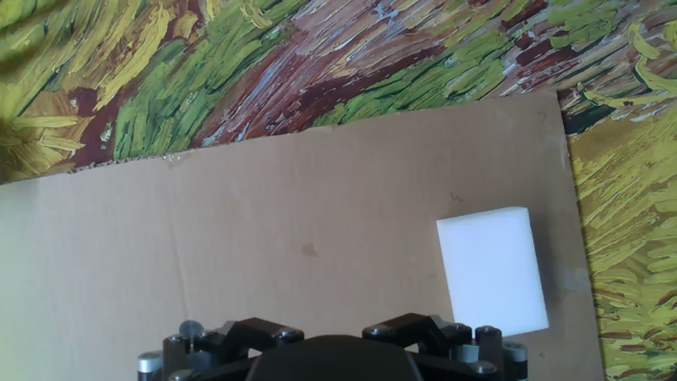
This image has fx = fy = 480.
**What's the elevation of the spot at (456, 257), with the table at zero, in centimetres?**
3 cm.

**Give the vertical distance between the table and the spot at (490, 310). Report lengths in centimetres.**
4 cm.

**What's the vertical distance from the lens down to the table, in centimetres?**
42 cm.

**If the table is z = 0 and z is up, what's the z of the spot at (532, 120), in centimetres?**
0 cm.

